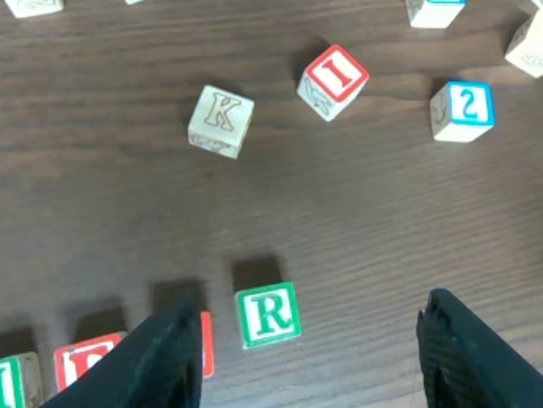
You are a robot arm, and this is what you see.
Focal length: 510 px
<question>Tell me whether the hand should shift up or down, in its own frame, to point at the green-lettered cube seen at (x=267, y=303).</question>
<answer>Down.</answer>
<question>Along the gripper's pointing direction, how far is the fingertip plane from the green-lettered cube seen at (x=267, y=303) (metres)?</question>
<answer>Around 0.127 m.</answer>
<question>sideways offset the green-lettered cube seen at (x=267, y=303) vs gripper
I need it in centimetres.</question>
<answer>Left: 2.0 cm.</answer>
